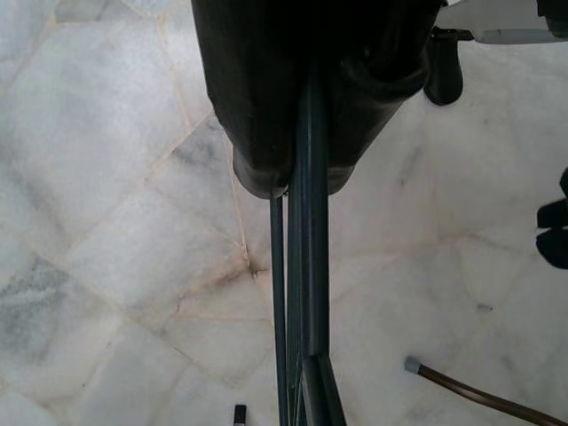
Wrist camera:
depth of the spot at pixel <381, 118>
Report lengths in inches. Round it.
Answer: 3 in.
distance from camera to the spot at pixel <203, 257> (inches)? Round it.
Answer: 25 in.
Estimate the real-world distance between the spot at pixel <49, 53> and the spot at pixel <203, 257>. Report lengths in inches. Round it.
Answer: 17 in.
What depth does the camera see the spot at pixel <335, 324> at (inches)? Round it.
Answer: 26 in.
